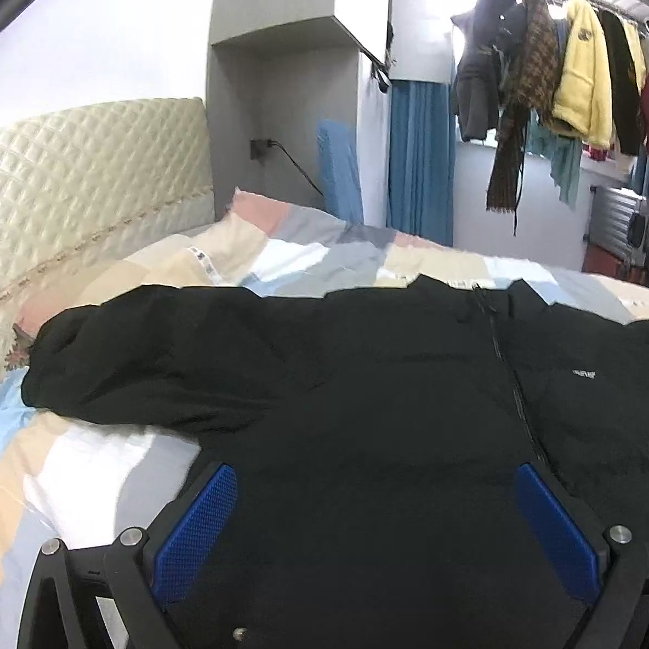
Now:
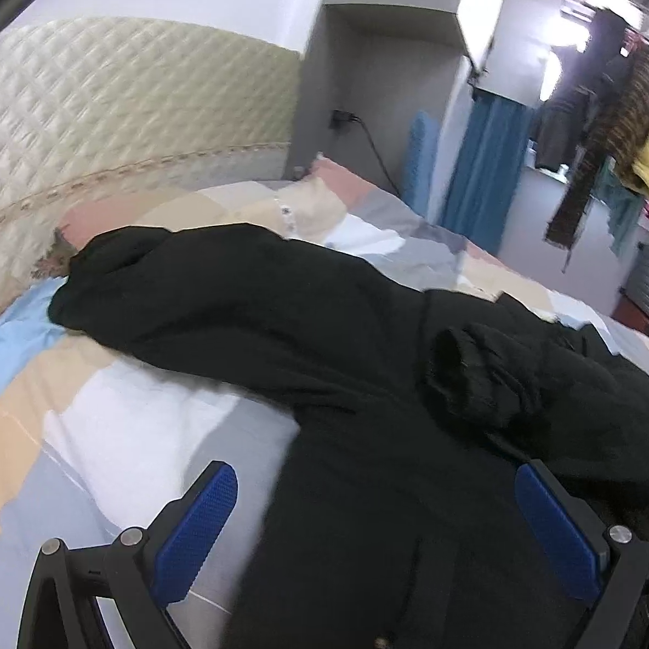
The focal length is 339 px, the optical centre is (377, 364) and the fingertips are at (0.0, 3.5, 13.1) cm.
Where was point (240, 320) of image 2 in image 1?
[149, 369]
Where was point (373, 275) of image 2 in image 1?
[251, 300]
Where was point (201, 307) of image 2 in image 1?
[120, 366]
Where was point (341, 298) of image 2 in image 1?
[221, 328]
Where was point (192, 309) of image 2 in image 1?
[114, 369]
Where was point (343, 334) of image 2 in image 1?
[226, 360]
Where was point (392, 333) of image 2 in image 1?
[275, 347]
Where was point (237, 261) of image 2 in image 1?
[138, 320]
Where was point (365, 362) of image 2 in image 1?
[248, 380]
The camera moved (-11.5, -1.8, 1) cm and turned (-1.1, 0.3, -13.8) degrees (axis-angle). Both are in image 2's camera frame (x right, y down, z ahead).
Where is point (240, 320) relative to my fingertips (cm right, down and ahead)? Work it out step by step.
Same point in image 1: (149, 369)
Lens distortion: too large to triangulate
Depth by eye ≈ 29.6 cm
Right of the camera ≈ -12.8 cm
Down from the camera ≈ -4.1 cm
From the fingertips = (right, down, depth) − fingertips = (-12.8, -4.1, 29.6) − (0.0, 3.5, 13.1) = (-12.8, -7.6, 16.5) cm
Would the fingertips close on that exact spot? no
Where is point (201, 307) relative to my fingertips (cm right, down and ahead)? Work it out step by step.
Same point in image 1: (120, 366)
Lens distortion: too large to triangulate
Depth by eye ≈ 28.9 cm
Right of the camera ≈ -16.7 cm
Down from the camera ≈ -5.5 cm
From the fingertips = (right, down, depth) − fingertips = (-16.7, -5.5, 28.9) − (0.0, 3.5, 13.1) = (-16.7, -9.0, 15.8) cm
Would the fingertips close on that exact spot? no
